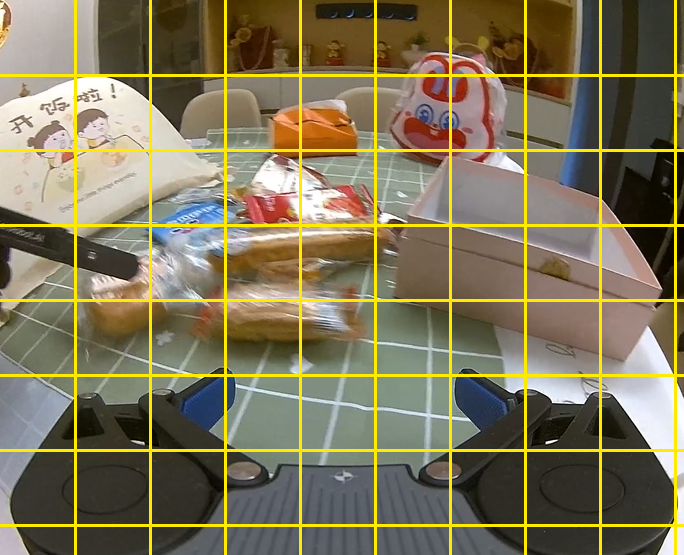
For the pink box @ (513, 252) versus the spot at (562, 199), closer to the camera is the pink box @ (513, 252).
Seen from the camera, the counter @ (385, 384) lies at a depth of 18.4 cm.
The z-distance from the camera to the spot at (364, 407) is 17.1 cm.
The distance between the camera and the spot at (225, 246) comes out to 23.0 cm.
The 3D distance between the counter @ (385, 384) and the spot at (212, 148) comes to 66.8 cm.
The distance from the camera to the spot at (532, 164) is 122.2 cm.
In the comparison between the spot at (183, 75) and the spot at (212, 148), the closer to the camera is the spot at (212, 148).
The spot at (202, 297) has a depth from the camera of 22.1 cm.
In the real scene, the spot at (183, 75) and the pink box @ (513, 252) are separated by 186.2 cm, point to point.
